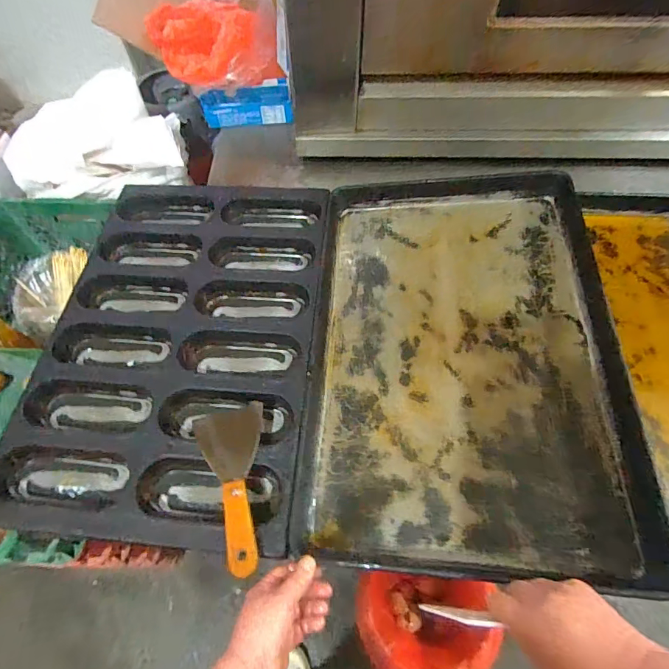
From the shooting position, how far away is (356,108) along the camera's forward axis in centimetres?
80.8

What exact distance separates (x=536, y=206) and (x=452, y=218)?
13.7 cm

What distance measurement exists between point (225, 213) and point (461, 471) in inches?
24.00

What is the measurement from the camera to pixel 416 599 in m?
1.066

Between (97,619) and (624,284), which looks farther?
(97,619)

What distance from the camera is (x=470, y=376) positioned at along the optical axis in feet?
1.967

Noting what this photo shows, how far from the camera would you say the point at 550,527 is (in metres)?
0.493

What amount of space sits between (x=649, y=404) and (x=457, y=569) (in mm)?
367

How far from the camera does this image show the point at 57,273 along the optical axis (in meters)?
0.864

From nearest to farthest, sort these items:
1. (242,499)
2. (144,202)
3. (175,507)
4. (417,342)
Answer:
(242,499) → (175,507) → (417,342) → (144,202)

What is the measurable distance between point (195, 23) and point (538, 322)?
0.928 metres

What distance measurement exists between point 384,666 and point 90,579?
82.9 cm

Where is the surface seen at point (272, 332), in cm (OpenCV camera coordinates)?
(-10.0, -0.3, 66.2)

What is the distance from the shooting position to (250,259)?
720 millimetres

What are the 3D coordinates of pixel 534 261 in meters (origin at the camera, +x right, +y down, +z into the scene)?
(0.317, -0.117, 0.665)

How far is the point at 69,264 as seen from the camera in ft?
2.834

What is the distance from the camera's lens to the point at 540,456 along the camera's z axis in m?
0.532

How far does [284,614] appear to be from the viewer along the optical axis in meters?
0.417

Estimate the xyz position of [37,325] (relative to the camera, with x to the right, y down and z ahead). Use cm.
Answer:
(-55.9, -1.8, 76.9)

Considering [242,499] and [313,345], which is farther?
[313,345]

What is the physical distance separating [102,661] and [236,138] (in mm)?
1405

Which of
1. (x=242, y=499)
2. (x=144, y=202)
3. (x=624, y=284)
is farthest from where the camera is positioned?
(x=144, y=202)

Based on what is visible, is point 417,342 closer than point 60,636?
Yes
